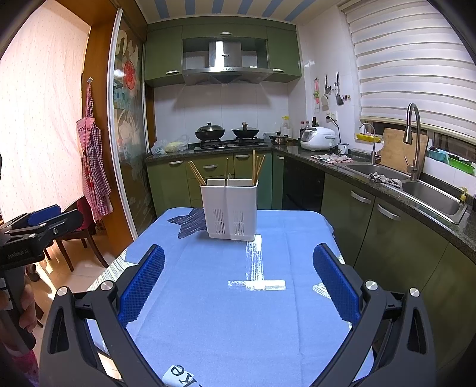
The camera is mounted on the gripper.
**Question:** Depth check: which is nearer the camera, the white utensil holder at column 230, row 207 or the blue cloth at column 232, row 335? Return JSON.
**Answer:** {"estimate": "blue cloth"}

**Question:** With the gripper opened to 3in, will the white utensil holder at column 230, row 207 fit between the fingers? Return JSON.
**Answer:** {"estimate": false}

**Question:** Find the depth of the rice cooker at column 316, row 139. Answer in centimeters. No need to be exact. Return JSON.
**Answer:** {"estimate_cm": 140}

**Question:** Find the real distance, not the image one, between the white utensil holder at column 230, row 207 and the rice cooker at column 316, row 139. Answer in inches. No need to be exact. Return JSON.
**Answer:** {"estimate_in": 50}

